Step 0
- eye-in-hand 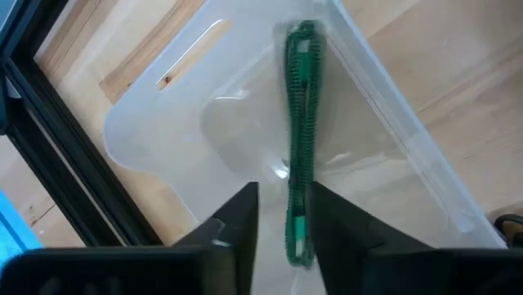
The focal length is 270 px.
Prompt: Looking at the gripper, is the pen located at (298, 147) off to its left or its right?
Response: Right.

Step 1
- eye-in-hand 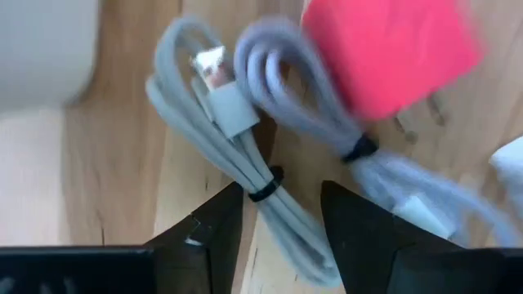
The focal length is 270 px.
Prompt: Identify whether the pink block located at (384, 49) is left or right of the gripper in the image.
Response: Right.

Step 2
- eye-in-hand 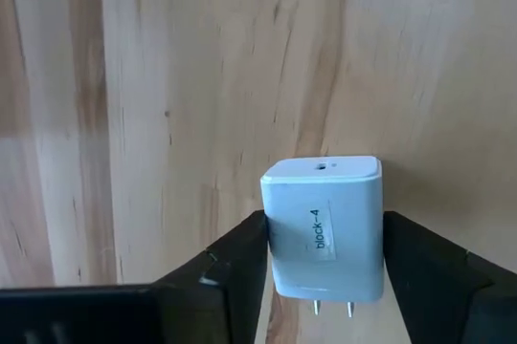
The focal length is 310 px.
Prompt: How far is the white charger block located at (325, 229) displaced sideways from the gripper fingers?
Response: Left: 4 millimeters.

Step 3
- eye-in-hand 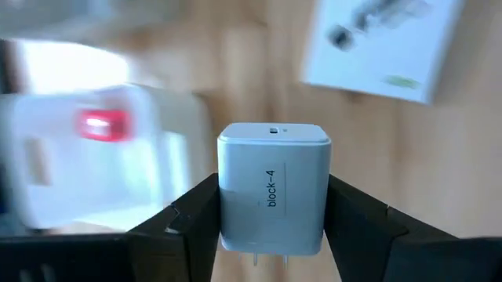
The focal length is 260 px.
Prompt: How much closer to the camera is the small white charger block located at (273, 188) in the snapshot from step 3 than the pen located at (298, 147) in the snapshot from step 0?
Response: 102 millimeters.

